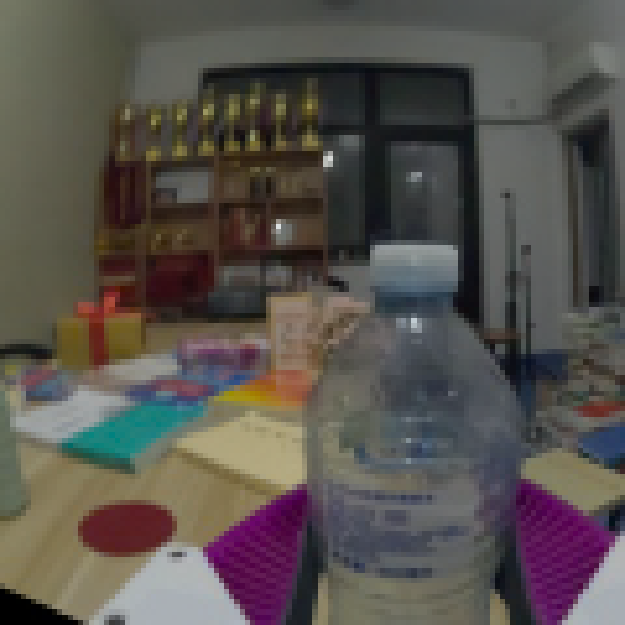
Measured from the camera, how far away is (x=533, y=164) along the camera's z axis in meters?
3.48

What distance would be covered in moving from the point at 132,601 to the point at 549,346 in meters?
4.16

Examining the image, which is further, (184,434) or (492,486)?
(184,434)

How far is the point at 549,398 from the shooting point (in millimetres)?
2271

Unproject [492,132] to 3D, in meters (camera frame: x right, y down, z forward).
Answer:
(1.479, -1.554, 3.458)

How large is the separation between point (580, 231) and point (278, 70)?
9.604 ft

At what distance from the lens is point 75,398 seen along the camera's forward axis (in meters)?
0.68

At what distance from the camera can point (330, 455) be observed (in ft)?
0.34

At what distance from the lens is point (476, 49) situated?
335.5 cm

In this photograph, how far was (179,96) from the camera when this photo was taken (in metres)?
3.38

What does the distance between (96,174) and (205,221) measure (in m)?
0.97

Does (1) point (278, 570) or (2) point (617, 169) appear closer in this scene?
(1) point (278, 570)

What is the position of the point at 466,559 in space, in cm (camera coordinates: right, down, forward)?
(3.5, 6.2, 9.7)

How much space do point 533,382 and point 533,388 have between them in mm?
154

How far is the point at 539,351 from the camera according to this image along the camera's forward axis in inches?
143.70

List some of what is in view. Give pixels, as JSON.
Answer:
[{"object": "water bottle", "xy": [414, 455]}]

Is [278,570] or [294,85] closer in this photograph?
[278,570]

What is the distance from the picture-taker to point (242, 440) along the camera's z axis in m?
0.51
